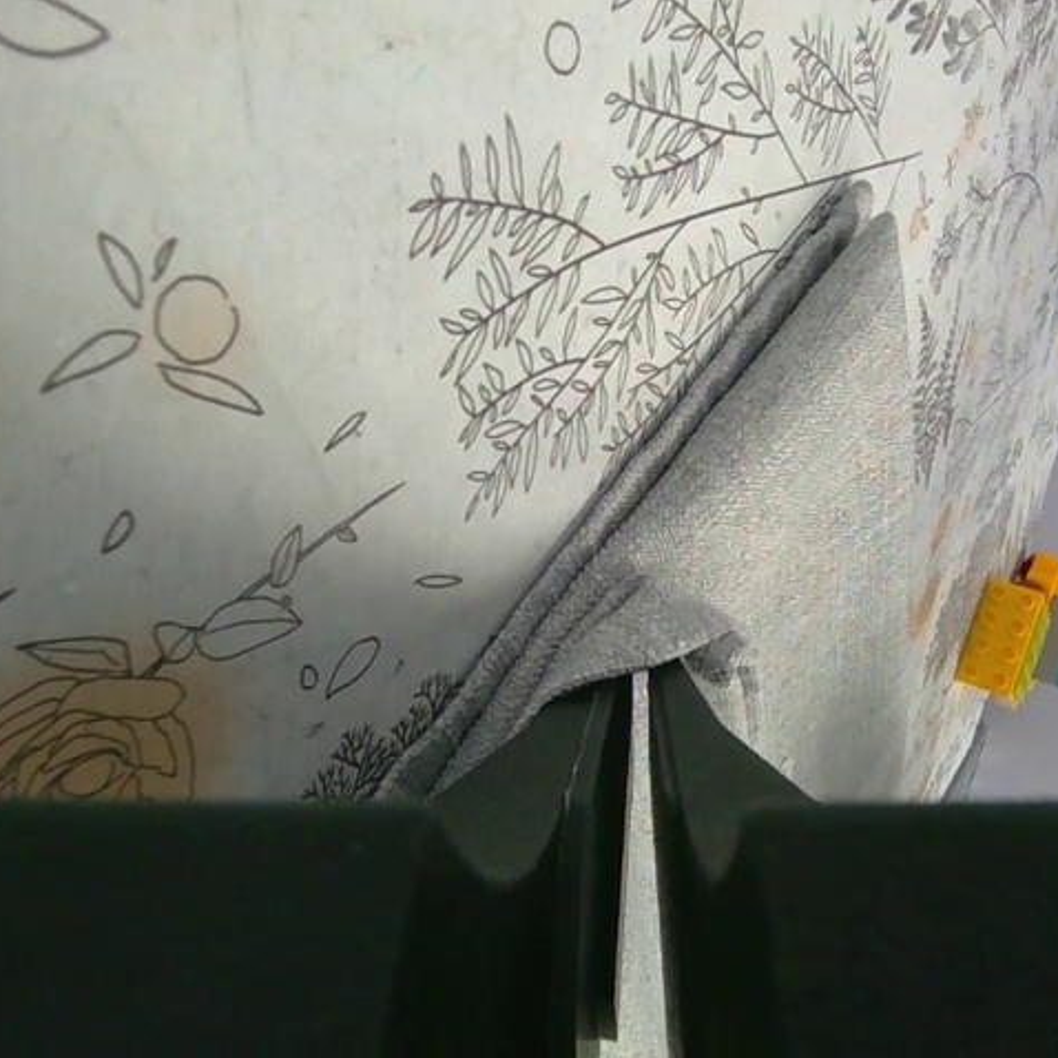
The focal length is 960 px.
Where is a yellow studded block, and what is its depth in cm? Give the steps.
Position in the image: (1014, 609)
Edges: (985, 690), (1024, 586)
Size in pixels = sqrt((1024 - 985)^2 + (690 - 586)^2) = 111 px
Real size ≈ 6.4 cm
Depth = focal length * real size / size in pixels = 960 * 6.4 / 111 = 55.4 cm
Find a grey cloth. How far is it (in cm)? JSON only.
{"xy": [727, 565], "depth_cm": 17.7}
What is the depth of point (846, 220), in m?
0.193
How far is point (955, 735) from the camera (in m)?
0.650
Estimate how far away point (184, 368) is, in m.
0.080
